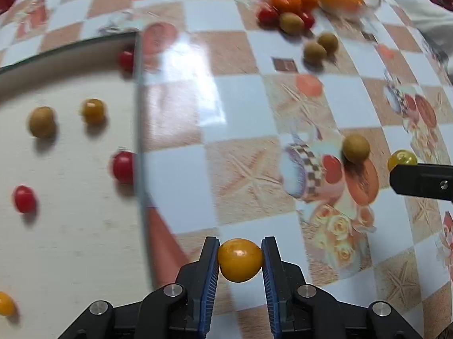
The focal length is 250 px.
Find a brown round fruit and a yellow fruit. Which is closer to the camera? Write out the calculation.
Brown round fruit: pixel (43, 117), depth ≈ 14.4 cm
Yellow fruit: pixel (239, 256), depth ≈ 10.7 cm
Depths: 10.7 < 14.4
Answer: yellow fruit
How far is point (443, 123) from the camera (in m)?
0.26
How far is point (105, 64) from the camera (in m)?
0.19
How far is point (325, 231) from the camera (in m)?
0.19
